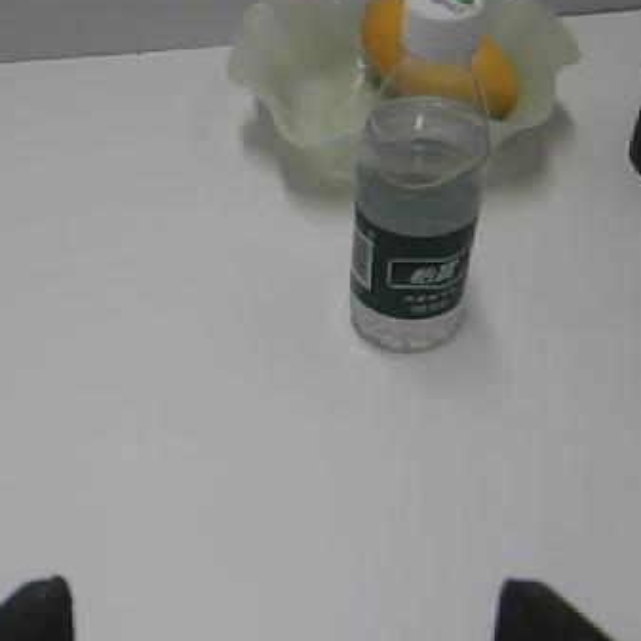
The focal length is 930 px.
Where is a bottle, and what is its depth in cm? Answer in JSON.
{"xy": [425, 139], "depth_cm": 39.4}
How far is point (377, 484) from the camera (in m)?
0.426
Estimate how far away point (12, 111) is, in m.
0.642
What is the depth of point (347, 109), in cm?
62.4
